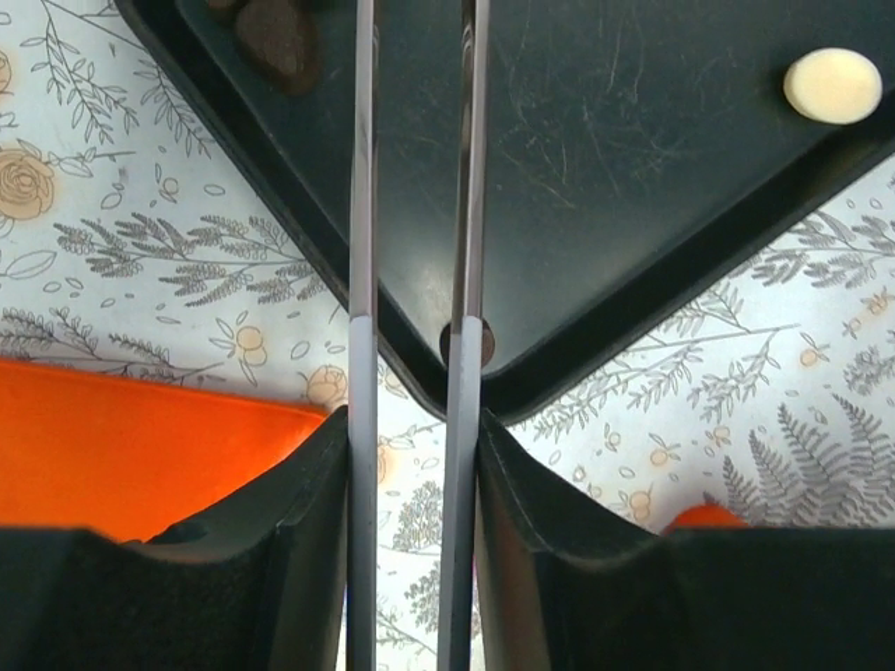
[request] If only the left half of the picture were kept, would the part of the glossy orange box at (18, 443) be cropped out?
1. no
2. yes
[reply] 1
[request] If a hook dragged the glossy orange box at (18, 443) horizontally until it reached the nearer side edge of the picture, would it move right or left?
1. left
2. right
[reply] 1
